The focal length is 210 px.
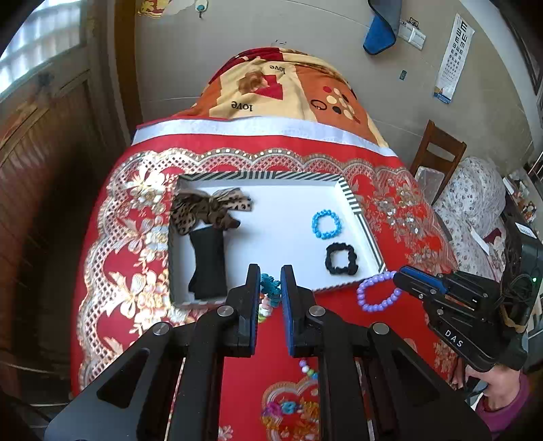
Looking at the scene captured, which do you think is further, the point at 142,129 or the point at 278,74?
the point at 278,74

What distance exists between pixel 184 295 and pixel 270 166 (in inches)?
11.28

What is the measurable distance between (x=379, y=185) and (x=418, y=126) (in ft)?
2.39

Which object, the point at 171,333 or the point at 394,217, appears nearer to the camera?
the point at 171,333

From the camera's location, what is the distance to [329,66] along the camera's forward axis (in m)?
0.55

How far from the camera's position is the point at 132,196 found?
1.106 feet

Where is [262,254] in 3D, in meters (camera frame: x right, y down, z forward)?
(-0.009, 0.049, 0.320)

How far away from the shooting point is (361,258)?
0.34 m

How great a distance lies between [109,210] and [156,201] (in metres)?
0.10

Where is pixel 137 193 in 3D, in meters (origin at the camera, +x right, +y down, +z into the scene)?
(-0.250, -0.055, 0.343)

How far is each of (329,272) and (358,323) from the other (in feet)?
0.32

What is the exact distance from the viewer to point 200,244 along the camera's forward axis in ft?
0.90

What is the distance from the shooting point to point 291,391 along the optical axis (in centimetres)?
20.7

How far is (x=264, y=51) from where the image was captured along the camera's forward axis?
0.50 meters

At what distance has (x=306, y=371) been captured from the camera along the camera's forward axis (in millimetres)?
221

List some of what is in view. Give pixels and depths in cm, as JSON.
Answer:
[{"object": "tray", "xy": [368, 234], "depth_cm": 34.5}]

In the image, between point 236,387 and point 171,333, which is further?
point 236,387

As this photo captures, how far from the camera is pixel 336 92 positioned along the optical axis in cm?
54.0
